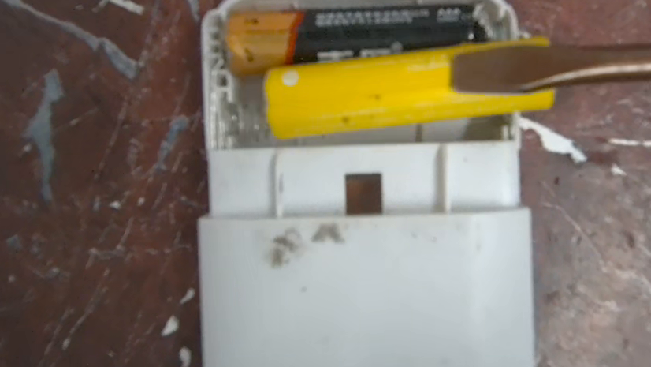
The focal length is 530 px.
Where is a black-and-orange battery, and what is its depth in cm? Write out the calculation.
Location: (282, 38)
Opposite edges: (228, 45), (479, 22)
Apparent span = √((479 − 228)² + (45 − 22)²) = 252 px
Real span ≈ 4.1 cm
Depth = focal length × real span / apparent span = 530 × 4.1 / 252 = 8.6 cm
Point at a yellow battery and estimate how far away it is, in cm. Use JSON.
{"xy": [381, 91], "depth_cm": 8.1}
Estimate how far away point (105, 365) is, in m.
0.099
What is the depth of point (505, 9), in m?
0.091
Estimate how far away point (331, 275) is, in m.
0.081
